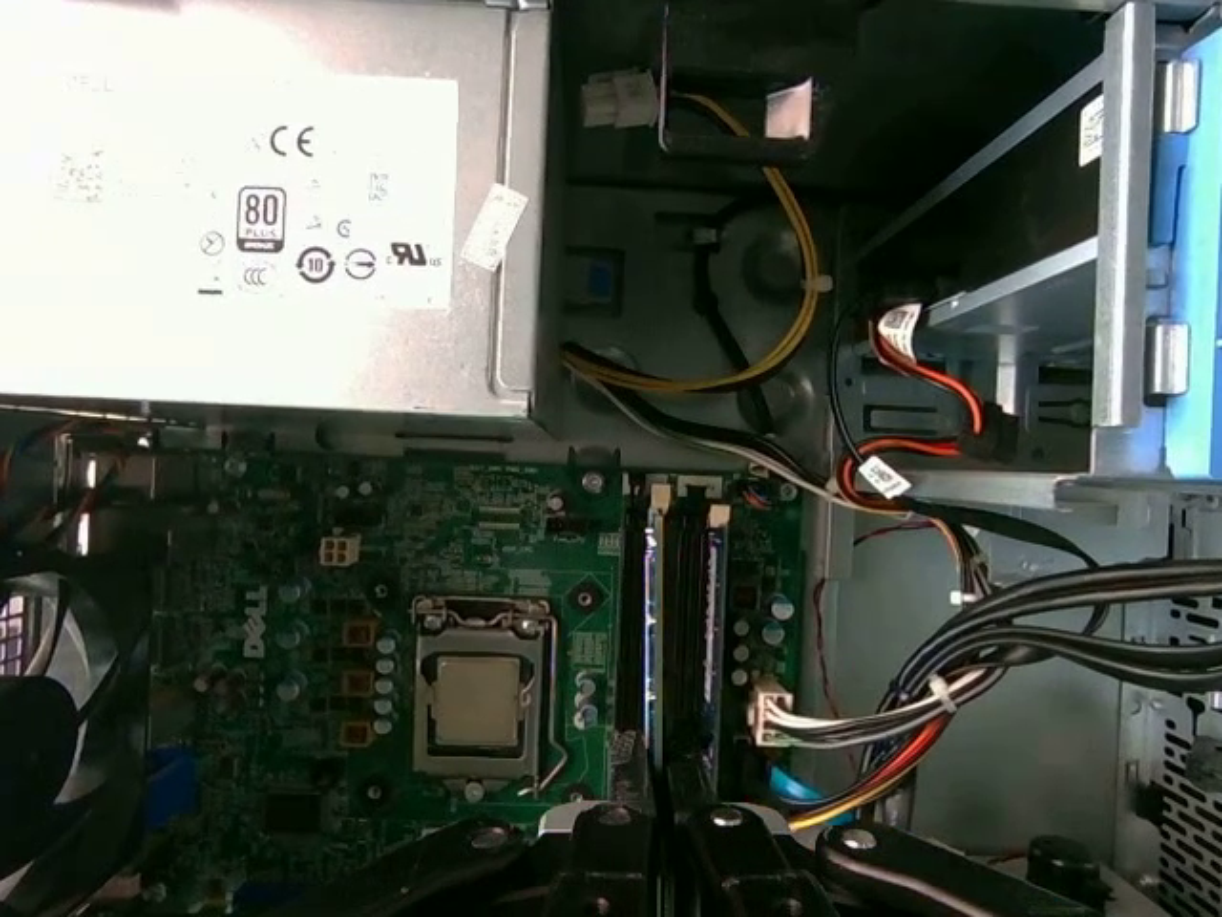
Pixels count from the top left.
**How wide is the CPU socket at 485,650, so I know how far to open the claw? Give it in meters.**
Close to 0.05 meters.

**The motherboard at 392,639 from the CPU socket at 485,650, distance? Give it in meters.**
Just about 0.03 meters.

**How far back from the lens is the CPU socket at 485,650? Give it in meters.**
About 0.28 meters from the camera.

